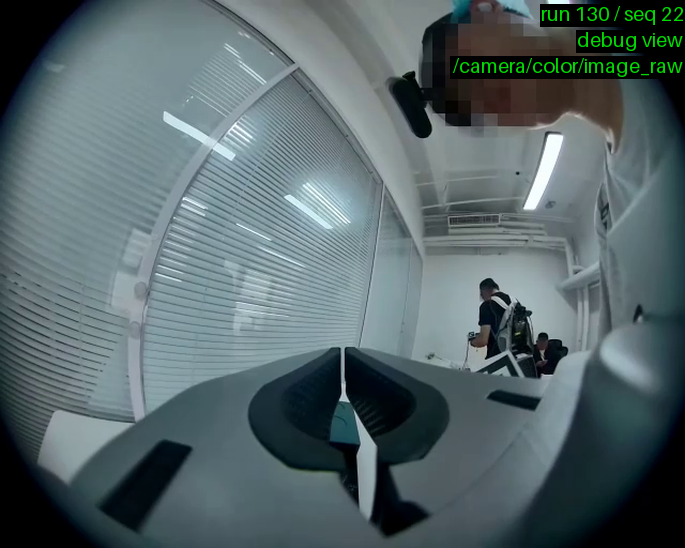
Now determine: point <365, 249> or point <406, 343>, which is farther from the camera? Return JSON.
{"value": "point <406, 343>"}
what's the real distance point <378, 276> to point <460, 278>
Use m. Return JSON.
{"value_m": 2.46}
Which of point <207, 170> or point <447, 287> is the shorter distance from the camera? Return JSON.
{"value": "point <207, 170>"}
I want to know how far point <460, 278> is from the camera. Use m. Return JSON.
{"value_m": 2.71}
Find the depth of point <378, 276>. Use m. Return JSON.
{"value_m": 1.25}
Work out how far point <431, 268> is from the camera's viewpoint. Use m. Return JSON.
{"value_m": 3.03}
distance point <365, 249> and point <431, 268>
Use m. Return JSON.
{"value_m": 2.53}
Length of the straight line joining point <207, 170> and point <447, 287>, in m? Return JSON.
{"value_m": 3.47}
